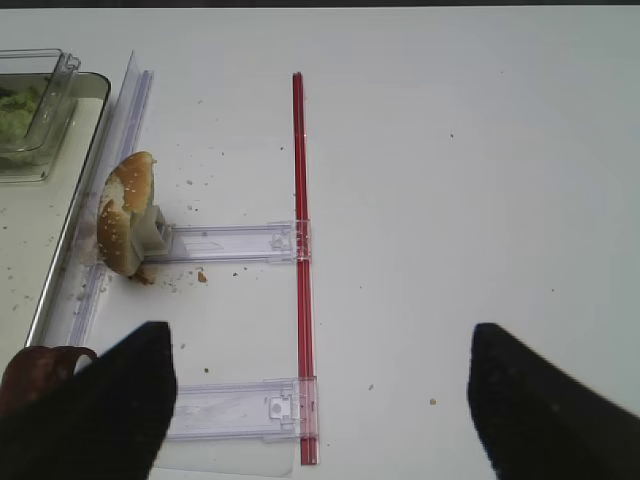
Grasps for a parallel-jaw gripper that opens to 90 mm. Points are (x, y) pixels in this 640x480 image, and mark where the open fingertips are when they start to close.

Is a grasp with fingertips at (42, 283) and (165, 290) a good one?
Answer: No

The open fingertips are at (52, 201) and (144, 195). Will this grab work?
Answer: No

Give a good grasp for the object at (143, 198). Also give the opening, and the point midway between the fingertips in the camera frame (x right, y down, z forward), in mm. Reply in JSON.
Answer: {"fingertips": [[79, 216], [187, 207]], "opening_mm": 76, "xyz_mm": [-137, -9, 357]}

